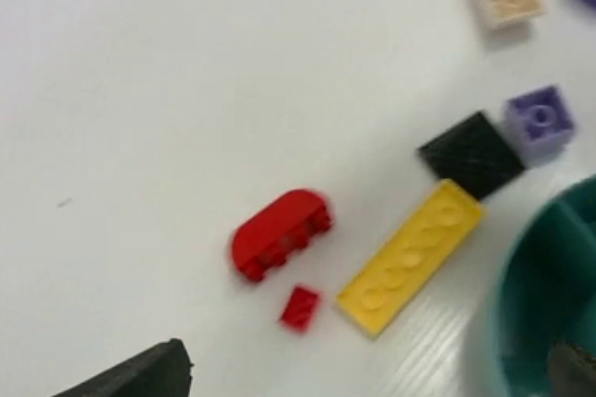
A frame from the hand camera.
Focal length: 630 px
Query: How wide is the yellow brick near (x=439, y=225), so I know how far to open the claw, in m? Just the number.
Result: 0.030
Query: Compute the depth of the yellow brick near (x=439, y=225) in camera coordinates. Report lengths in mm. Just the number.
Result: 358
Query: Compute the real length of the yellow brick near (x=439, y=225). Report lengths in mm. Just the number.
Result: 97
